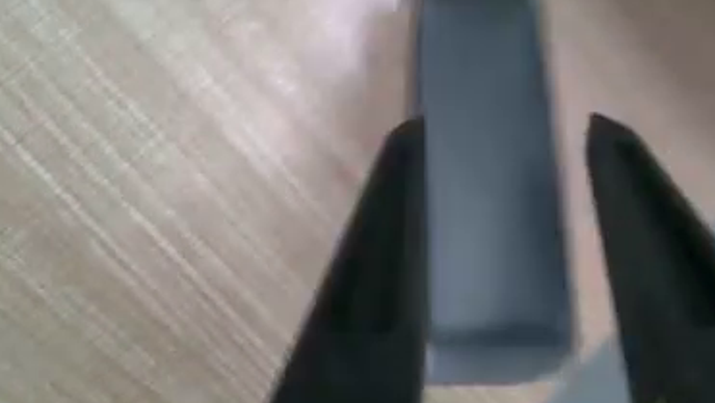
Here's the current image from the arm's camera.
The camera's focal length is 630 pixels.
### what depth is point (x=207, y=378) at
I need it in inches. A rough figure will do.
10 inches

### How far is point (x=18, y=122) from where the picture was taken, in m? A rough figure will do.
0.24 metres

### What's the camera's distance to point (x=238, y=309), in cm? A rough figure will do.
25 centimetres

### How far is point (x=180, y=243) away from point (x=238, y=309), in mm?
33 millimetres

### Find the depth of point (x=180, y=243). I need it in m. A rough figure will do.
0.25 metres

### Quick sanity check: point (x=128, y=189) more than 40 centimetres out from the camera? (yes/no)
No

